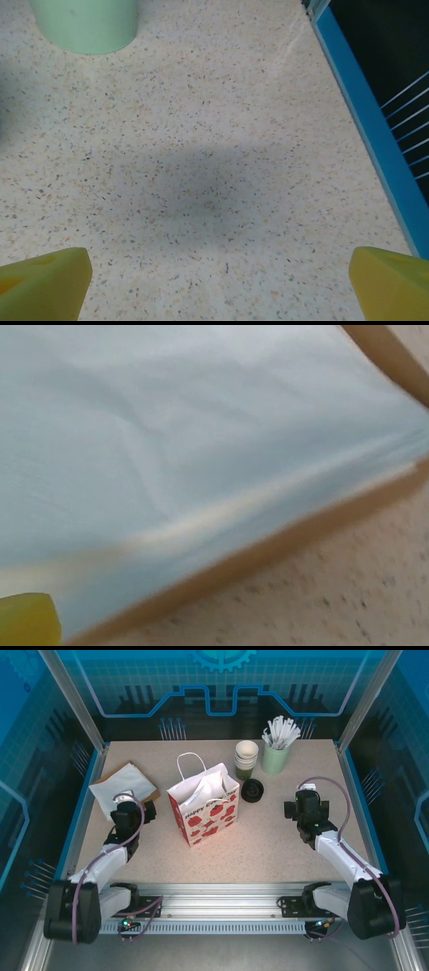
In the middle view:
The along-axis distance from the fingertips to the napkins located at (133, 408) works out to one hundred eleven millimetres.
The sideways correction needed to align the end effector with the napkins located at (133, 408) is sixty-two millimetres left.
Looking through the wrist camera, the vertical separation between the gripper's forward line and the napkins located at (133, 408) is three millimetres up.
